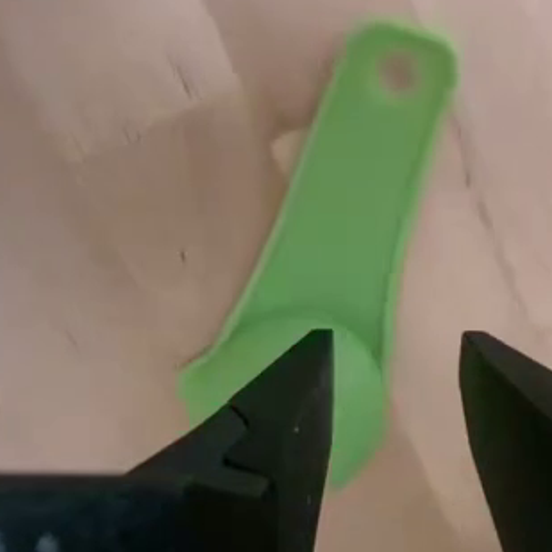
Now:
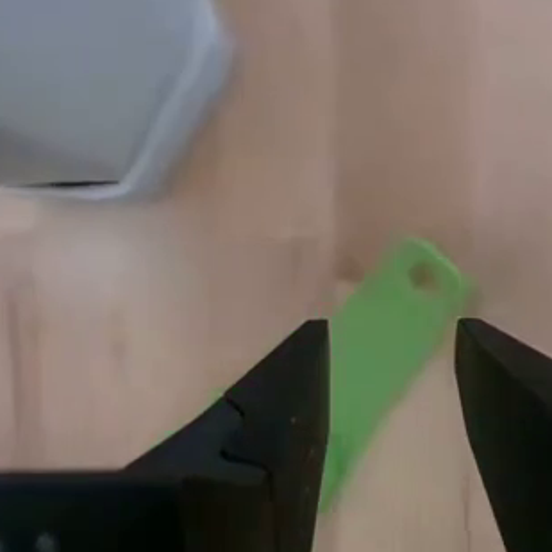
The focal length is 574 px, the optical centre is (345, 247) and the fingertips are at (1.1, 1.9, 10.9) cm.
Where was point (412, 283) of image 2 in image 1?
[387, 85]
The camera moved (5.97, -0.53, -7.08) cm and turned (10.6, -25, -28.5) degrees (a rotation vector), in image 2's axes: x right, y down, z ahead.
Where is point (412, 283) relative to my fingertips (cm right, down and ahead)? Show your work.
In image 1: (387, 85)
Lens distortion: small
With the camera's turn undone = (387, 85) rotated by (-10.6, 25, 28.5) degrees = (709, 287)
Parallax in x = 709 - 412 = 297 px
Pixels from centre = 709 - 345 = 364 px
Depth = (focal length × move right - pixels from centre × move ahead) / parallax = (574 × 5.97 - 364 × (-7.08)) / 297 = (3426.78 - (-2577.12)) / 297 = 6003.9 / 297 = 20.2 cm
Right of the camera = (x - centre x) × depth / focal length = (412 - 345) × 20.2 / 574 = 2.4 cm
Down from the camera = (y - centre y) × depth / focal length = (283 - 247) × 20.2 / 574 = 1.3 cm
From the fingertips = (right, down, depth) - fingertips = (2.4, 1.3, 20.2) - (1.1, 1.9, 10.9) = (1.3, -0.6, 9.3) cm
Is that point where the fingertips would close? no
